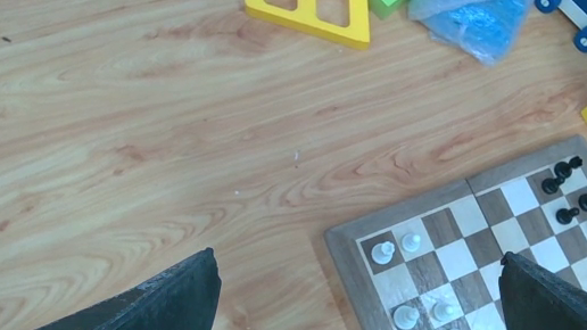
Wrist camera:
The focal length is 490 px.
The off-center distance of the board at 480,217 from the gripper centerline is 11 centimeters right.
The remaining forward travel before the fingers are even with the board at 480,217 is 19 centimeters.
